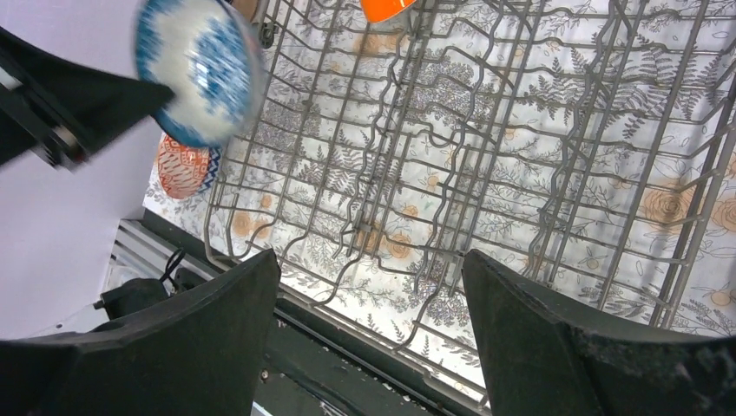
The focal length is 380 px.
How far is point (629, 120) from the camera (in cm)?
32.9
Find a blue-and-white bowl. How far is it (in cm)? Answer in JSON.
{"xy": [198, 56], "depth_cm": 30.4}
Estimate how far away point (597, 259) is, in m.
0.332
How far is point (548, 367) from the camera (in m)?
0.077
